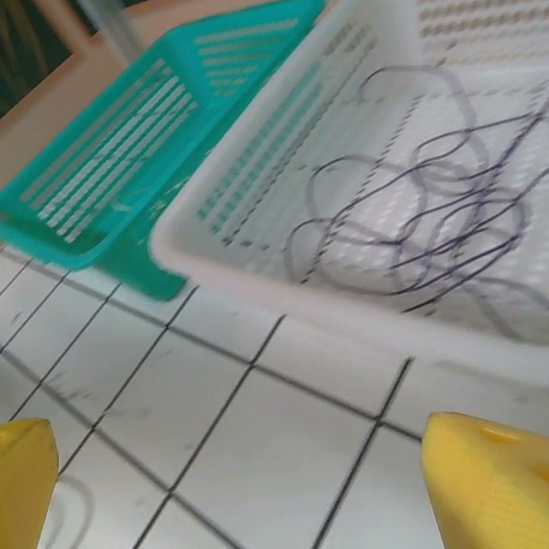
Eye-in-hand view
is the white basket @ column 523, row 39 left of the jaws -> no
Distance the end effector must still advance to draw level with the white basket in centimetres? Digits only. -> 35.8
